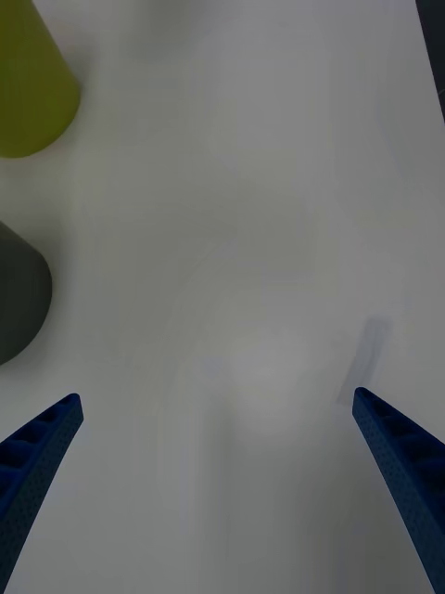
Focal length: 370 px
Estimate the real-world distance between the spot at pixel (329, 384) and the green bin at (28, 84). (Unit: cm) Number only.

45.7

Tell me how far into the scene the green bin at (28, 84) sits, measured from the camera. (Unit: cm) Number only.

40.9

Depth-wise, the spot at pixel (66, 194) or the spot at pixel (242, 316): which comes first?

spot at pixel (242, 316)

Farther one, the spot at pixel (315, 553) or the spot at pixel (170, 54)?

spot at pixel (170, 54)

Distance between the spot at pixel (242, 316) and the spot at pixel (42, 567) please
(Unit: cm) Number only.

29.0

What depth does the camera see the spot at pixel (226, 380) at? (Unit: cm) Number only.

34.4

